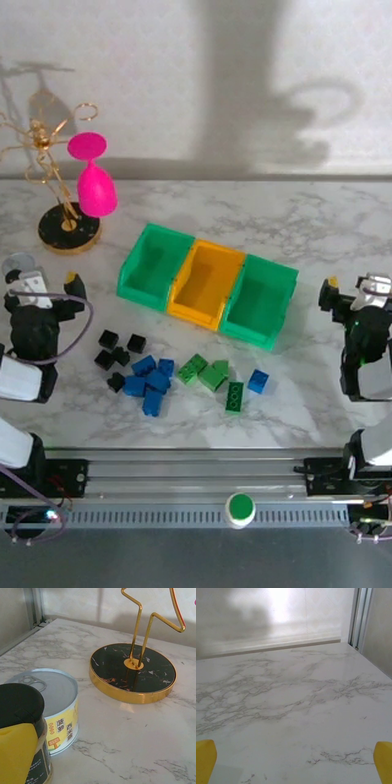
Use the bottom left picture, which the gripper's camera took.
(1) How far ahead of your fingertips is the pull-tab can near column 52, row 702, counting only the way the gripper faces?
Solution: Approx. 2.6 inches.
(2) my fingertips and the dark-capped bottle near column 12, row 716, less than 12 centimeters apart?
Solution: Yep.
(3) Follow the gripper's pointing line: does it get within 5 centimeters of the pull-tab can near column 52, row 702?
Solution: Nope.
